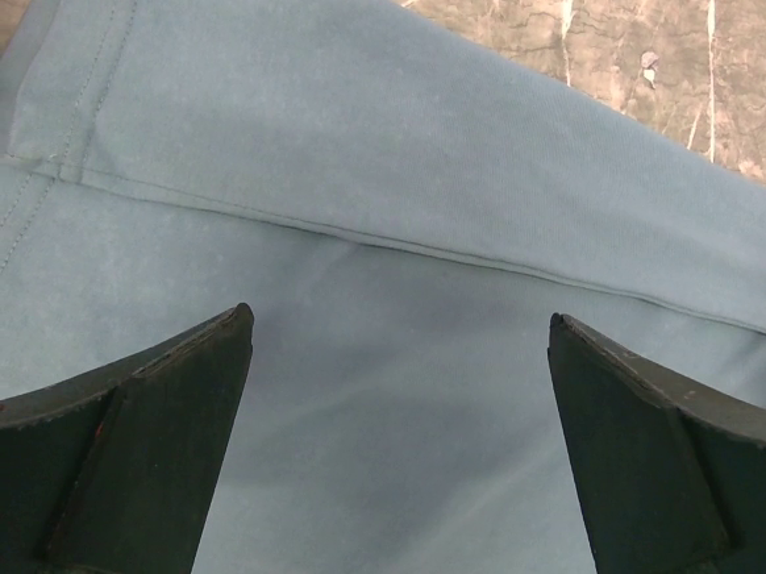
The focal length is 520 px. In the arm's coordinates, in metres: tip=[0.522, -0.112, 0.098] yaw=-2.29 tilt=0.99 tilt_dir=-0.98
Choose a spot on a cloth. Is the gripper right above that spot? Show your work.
Cloth: pixel (232, 127)
Where the gripper would land: (339, 311)
Offset right in the image ≈ -0.047 m
Offset up in the image ≈ 0.075 m
Image right, in the arm's axes = (cos(yaw), sin(yaw)) = (cos(-2.29), sin(-2.29)) = (-0.659, -0.752)
Image up, in the arm's axes = (-sin(yaw), cos(yaw)) = (0.752, -0.659)
Move = offset right * image right + offset up * image up = -0.047 * (-0.659, -0.752) + 0.075 * (0.752, -0.659) = (0.087, -0.014) m
Goal = tip + move = (0.522, -0.112) + (0.087, -0.014) = (0.609, -0.126) m
Length of the move = sqrt(0.087^2 + (-0.014)^2) = 0.088 m
Lined up (within 0.02 m)? 0.088 >= 0.02, so no
